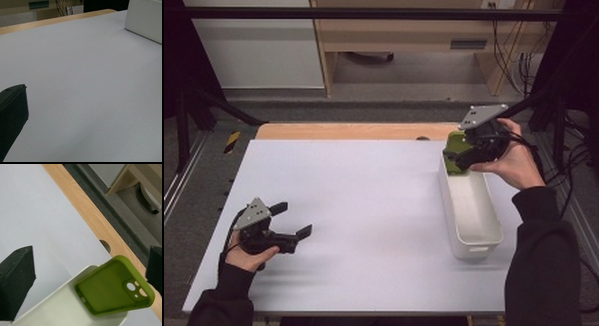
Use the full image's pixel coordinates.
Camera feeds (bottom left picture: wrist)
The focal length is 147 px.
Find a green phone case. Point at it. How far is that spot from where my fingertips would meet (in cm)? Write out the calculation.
Where the fingertips would meet: at (89, 253), depth ≈ 11.2 cm
Green phone case: at (113, 287), depth ≈ 22.2 cm
Forward = object depth − fingertip depth = 22.2 − 11.2 = 11.0 cm
Right of the fingertips ≈ 4.6 cm
Down from the fingertips ≈ 5.8 cm
Straight-line distance = √(forward² + right² + down²) = √(11.0² + 4.6² + 5.8²) = 13.3 cm
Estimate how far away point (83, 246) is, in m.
0.364
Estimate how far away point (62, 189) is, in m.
0.460
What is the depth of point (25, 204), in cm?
35.9
